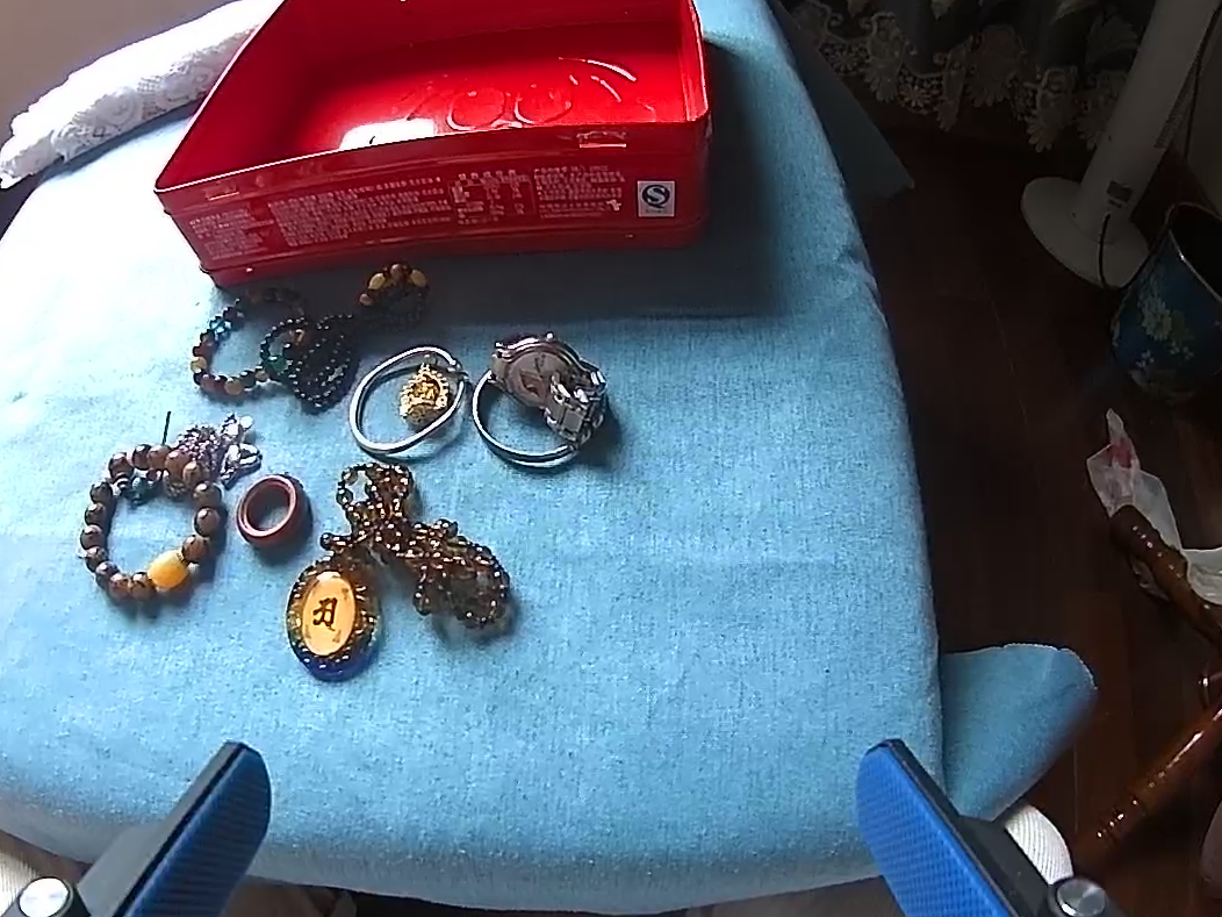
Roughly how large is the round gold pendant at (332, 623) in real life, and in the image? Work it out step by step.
True size ≈ 4.1 cm
Edges: (332, 558), (332, 679)
Size in the image = 679 - 558 = 121 px
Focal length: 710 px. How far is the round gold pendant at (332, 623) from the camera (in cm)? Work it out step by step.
Distance from the camera = focal length × true size / size in the image = 710 × 4.1 / 121 = 24.1 cm
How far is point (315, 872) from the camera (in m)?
0.218
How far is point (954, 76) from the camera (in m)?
0.796
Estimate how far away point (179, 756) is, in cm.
22.2
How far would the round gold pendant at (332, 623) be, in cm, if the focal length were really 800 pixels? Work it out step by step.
Distance from the camera = focal length × true size / size in the image = 800 × 4.1 / 121 = 27.1 cm
